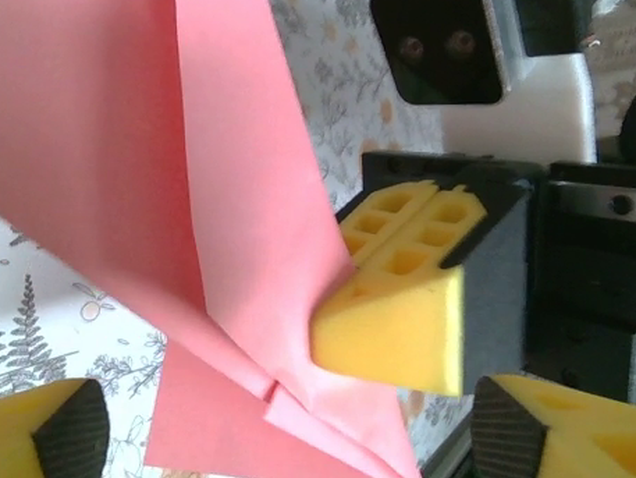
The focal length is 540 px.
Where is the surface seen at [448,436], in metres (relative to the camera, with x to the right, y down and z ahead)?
(0.121, 0.184, 0.526)

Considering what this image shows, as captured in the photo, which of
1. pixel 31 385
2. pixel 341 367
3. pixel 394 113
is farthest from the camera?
pixel 394 113

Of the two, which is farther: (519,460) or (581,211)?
(581,211)

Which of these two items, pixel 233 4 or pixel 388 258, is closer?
pixel 233 4

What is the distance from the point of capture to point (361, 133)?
0.41 metres

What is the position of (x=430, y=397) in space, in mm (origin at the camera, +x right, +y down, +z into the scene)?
(98, 139, 493)

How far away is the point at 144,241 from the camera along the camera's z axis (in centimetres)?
9.6

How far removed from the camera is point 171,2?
8.8cm

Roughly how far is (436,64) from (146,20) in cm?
10.7

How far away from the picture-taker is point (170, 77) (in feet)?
0.30

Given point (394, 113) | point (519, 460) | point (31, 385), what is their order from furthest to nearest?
point (394, 113), point (31, 385), point (519, 460)

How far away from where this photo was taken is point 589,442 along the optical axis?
2.79 inches

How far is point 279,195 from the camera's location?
0.376 ft

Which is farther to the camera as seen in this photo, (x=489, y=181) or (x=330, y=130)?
(x=330, y=130)

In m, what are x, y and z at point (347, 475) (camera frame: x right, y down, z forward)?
(0.008, 0.071, 0.168)

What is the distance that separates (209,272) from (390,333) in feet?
0.17

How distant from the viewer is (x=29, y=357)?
19.5cm

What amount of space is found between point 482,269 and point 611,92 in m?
0.65

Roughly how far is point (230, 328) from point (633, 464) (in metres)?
0.07

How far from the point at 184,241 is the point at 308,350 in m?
0.05

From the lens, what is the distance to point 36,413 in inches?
2.96

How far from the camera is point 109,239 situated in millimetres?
91

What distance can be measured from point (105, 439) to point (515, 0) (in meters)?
0.15
